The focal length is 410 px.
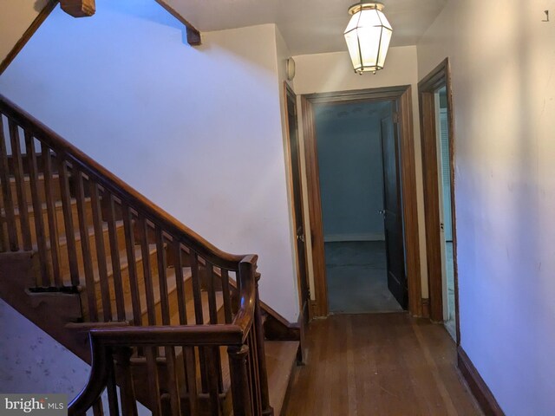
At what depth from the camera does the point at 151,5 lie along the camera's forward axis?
2.95 m

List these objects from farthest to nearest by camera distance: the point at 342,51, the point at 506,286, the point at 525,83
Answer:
the point at 342,51 → the point at 506,286 → the point at 525,83

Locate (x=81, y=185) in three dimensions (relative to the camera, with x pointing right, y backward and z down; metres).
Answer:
(-0.97, -2.01, -0.11)

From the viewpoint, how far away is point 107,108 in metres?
3.10

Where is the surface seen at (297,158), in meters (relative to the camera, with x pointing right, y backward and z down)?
(0.18, -3.65, -0.45)

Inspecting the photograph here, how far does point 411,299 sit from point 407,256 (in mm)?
404

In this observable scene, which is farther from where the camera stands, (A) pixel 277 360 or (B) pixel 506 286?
(A) pixel 277 360

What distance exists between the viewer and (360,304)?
4137 millimetres

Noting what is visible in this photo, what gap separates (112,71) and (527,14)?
2.68 metres

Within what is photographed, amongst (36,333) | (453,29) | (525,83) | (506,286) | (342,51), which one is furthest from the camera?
(342,51)

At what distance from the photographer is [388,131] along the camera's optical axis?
13.1ft

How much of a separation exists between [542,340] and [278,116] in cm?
202

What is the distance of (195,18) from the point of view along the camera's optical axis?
2664 mm

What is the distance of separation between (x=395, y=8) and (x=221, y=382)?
98.2 inches

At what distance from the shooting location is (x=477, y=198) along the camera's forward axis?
89.4 inches

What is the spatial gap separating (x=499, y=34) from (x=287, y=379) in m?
2.16

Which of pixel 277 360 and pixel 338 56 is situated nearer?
pixel 277 360

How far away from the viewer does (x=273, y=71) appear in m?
2.85

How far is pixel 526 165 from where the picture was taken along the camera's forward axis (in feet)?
5.48

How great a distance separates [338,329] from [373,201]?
155 inches

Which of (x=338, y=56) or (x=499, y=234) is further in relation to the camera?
(x=338, y=56)

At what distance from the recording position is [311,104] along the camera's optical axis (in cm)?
367

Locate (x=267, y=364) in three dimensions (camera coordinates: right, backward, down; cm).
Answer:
(-7, -267, 103)
